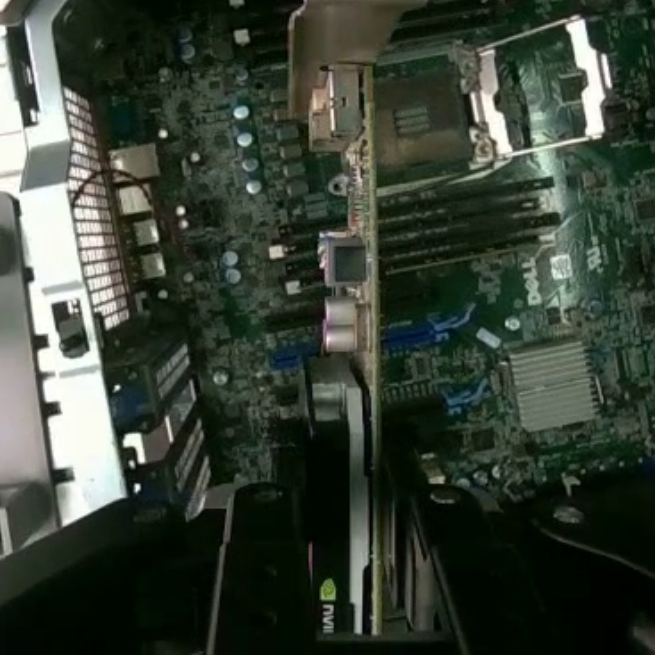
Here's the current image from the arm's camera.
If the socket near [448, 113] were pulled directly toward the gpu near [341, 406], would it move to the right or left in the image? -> Left
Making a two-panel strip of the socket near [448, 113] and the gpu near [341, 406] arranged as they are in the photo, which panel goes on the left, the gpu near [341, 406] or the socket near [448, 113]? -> The gpu
